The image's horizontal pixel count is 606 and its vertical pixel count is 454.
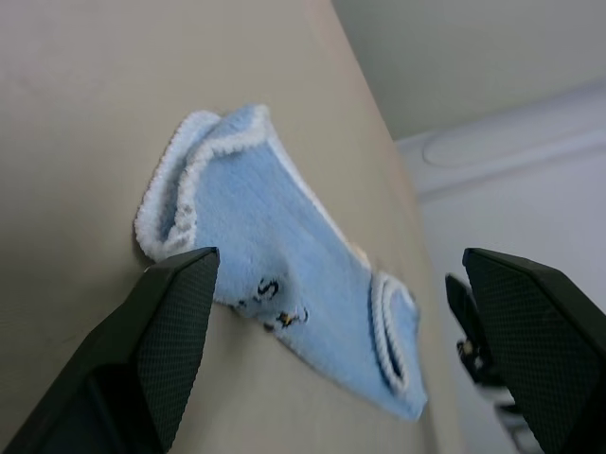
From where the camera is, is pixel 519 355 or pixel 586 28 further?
pixel 586 28

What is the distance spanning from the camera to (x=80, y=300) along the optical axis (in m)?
0.091

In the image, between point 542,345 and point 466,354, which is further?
point 466,354

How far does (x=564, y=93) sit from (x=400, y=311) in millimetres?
876

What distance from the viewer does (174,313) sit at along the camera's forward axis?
0.071 metres

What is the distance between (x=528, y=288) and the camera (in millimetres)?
73

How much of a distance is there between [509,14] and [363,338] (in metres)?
0.862

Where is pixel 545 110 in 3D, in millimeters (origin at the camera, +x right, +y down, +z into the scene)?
(584, -286, 890)

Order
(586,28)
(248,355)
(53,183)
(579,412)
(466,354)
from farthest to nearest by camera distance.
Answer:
1. (586,28)
2. (466,354)
3. (248,355)
4. (53,183)
5. (579,412)

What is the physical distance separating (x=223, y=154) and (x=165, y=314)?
9.2 cm

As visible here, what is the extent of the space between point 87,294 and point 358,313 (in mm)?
210

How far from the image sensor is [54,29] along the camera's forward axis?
0.107 meters

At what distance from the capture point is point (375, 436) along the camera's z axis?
10.35 inches

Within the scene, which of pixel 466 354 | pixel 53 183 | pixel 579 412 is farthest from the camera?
pixel 466 354

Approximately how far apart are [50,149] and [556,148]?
1017 mm

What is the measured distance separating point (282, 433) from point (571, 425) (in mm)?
122

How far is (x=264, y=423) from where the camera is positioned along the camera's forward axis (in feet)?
0.486

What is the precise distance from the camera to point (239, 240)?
5.79 inches

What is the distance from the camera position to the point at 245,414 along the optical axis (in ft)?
0.456

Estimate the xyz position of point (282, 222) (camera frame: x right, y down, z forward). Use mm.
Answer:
(-11, -3, 194)

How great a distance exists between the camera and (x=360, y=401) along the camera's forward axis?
256 millimetres

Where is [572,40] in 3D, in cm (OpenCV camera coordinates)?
(60.2, -42.3, 82.6)

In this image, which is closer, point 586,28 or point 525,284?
point 525,284
